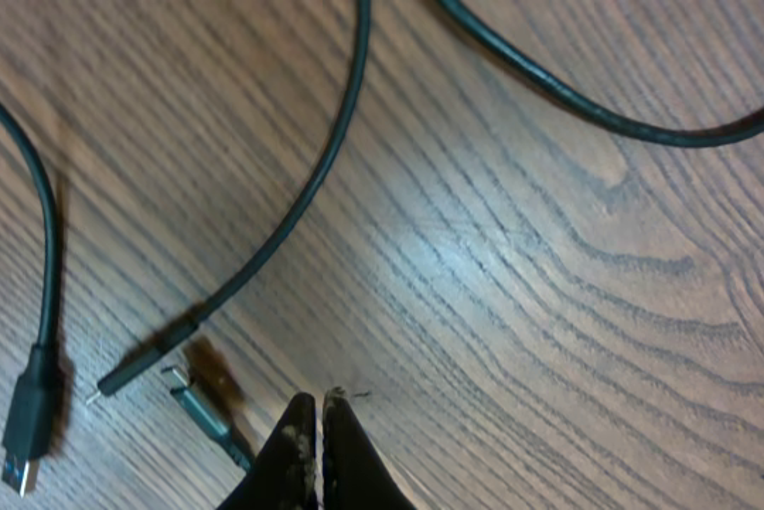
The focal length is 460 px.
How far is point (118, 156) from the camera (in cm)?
14.1
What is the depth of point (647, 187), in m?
0.147
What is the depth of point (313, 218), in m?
0.146
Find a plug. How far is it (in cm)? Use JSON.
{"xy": [26, 439], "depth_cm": 14.5}
